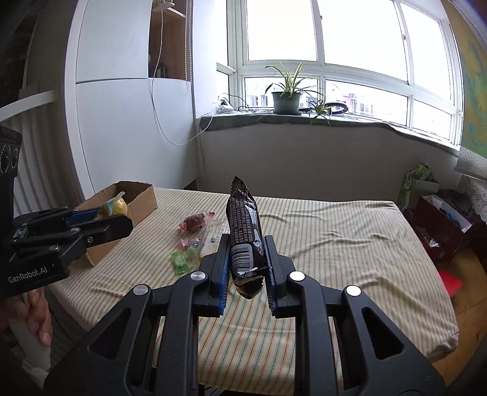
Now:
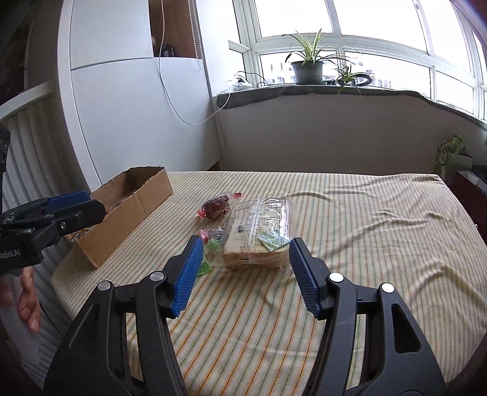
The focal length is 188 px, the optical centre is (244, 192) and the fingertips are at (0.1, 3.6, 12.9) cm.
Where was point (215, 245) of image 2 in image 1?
[193, 251]
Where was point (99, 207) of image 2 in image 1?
[127, 222]
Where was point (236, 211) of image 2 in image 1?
[209, 226]
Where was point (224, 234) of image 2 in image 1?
[200, 243]
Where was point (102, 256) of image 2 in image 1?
[99, 257]
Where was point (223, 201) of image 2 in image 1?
[200, 218]
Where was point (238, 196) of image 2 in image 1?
[212, 215]
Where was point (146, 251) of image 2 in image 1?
[137, 254]
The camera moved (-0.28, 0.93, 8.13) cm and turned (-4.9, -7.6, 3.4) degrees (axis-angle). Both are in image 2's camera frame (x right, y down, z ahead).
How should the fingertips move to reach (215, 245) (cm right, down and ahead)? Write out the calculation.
Same point in image 1: (193, 251)
Lens distortion: too large to triangulate
Depth ≈ 23.4 cm
Right of the camera ≈ -3.8 cm
Down from the camera ≈ 6.7 cm
From the fingertips = (right, down, depth) − fingertips = (-3.8, 6.7, 23.4) − (0.1, 3.6, 12.9) = (-3.9, 3.1, 10.5) cm
Is that point where the fingertips would close? no
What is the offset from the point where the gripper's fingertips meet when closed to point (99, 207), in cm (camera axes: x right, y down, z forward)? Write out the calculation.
Same point in image 1: (127, 222)
Lens distortion: too large to triangulate
Depth ≈ 11.2 cm
Right of the camera ≈ -11.1 cm
Down from the camera ≈ 1.1 cm
From the fingertips = (right, down, depth) − fingertips = (-11.1, 1.1, 11.2) − (0.1, 3.6, 12.9) = (-11.2, -2.5, -1.7) cm
Is that point where the fingertips would close? no
